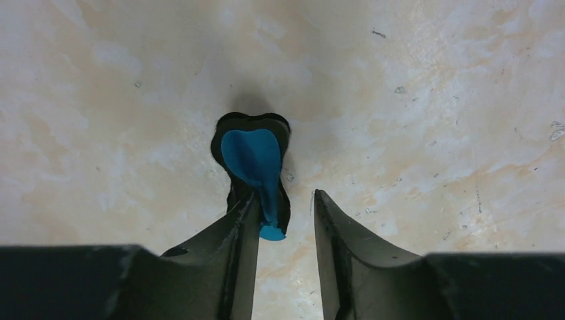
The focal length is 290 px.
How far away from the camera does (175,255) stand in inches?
2.68

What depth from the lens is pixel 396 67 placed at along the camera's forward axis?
14.8 cm

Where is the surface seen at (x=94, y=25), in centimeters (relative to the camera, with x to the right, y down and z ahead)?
(-9.8, -6.8, 14.4)

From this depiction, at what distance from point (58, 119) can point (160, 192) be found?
2.79 inches

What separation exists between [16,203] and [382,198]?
0.801 ft

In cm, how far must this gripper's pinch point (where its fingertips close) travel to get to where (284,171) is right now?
3.0

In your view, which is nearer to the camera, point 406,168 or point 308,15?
point 308,15

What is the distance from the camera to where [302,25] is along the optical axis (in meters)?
0.142

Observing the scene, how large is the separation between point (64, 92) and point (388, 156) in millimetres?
188

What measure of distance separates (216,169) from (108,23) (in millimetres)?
95

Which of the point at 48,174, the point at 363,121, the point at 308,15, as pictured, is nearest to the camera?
the point at 308,15

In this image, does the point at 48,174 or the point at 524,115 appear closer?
the point at 524,115

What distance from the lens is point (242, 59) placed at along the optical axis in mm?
149

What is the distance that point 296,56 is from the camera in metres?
0.148

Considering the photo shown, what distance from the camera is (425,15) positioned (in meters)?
0.138

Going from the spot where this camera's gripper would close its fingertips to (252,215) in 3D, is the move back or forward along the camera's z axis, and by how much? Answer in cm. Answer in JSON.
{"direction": "back", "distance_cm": 2.9}

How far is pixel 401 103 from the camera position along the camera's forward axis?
15.6 cm

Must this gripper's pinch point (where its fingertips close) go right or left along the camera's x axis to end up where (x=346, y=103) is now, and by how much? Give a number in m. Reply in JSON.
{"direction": "right", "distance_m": 0.032}

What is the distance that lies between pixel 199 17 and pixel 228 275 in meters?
0.123

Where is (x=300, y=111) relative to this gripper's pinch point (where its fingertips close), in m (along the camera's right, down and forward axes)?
(0.007, -0.046, 0.011)

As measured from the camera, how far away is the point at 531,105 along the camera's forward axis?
15.4 centimetres

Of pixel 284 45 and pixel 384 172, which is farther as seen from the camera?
pixel 384 172

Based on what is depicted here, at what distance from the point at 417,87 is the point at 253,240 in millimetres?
115

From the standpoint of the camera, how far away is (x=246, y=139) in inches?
5.51

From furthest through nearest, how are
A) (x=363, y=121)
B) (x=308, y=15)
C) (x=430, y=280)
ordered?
1. (x=363, y=121)
2. (x=308, y=15)
3. (x=430, y=280)

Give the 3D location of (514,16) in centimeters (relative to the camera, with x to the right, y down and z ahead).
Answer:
(10.9, -6.9, 13.7)

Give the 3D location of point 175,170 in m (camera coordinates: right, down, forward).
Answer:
(-0.069, 0.006, 0.178)
